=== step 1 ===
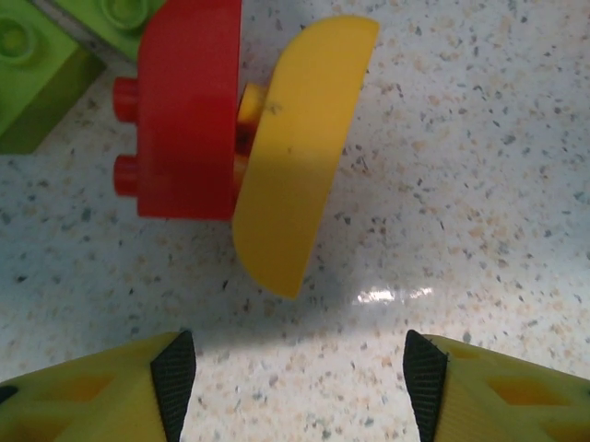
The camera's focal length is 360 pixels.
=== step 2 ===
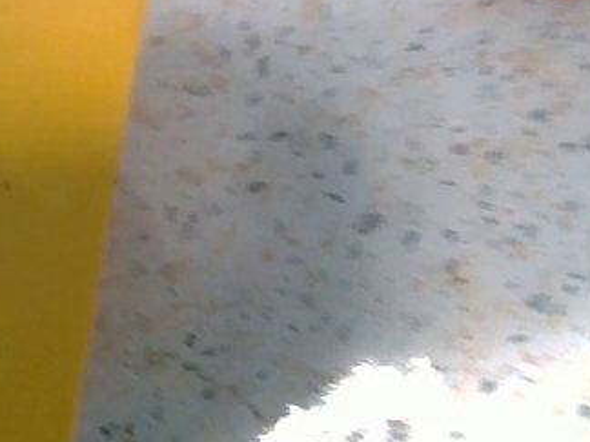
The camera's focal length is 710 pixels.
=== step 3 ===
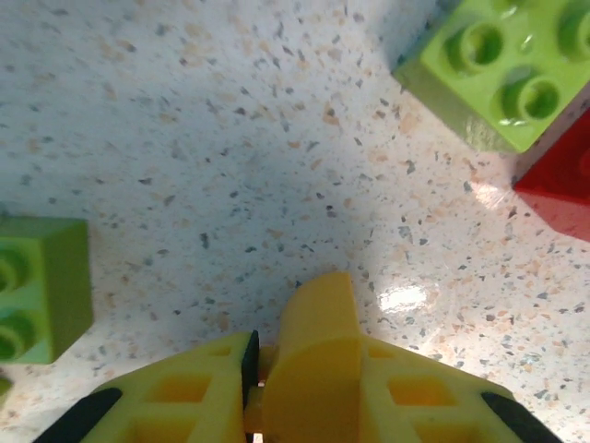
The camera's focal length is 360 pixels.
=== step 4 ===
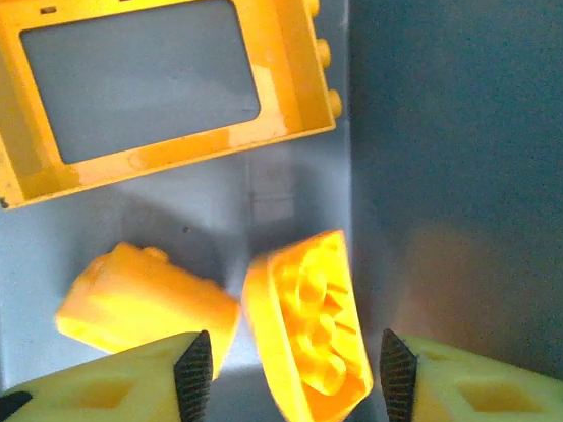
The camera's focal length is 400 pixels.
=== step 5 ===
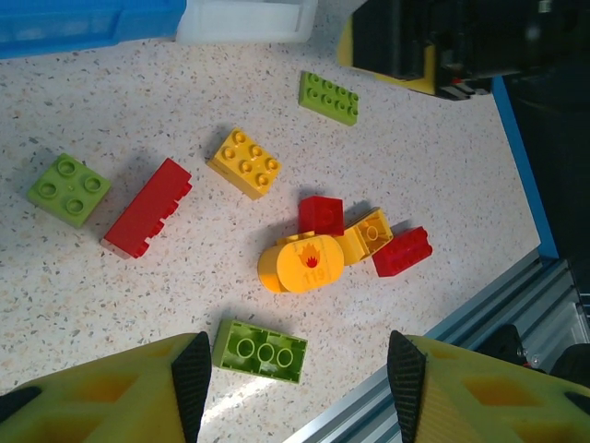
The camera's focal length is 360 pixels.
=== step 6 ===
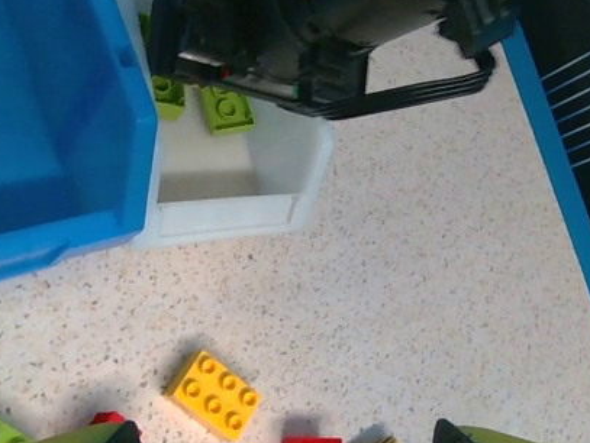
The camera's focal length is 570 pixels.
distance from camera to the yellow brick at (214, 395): 31.8 centimeters
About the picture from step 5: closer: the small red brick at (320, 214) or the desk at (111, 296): the desk
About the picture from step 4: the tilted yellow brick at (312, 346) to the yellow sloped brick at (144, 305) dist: 5.3 centimeters
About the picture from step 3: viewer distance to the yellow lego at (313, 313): 7.9 centimeters
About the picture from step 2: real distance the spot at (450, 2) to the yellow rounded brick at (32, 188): 8.0 centimeters
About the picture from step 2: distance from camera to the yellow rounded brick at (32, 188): 7.1 centimeters
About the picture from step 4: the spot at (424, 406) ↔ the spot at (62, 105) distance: 13.8 centimeters
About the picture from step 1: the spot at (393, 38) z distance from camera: 10.7 centimeters
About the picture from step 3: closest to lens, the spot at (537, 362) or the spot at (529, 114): the spot at (529, 114)
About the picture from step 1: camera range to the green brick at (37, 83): 7.5 centimeters
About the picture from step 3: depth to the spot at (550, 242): 10.2 centimeters
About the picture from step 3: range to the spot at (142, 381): 6.4 centimeters
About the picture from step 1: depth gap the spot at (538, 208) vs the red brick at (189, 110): 5.7 centimeters
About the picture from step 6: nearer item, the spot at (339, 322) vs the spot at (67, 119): the spot at (67, 119)
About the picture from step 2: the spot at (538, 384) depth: 13.7 centimeters
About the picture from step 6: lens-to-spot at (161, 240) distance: 31.5 centimeters
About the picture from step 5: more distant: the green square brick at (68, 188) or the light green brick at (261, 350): the light green brick
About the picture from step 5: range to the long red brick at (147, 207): 21.7 centimeters
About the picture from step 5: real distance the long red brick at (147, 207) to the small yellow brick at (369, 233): 19.7 centimeters
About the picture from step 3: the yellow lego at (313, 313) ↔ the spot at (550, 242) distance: 7.4 centimeters
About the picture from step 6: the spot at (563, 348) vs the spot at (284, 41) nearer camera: the spot at (284, 41)
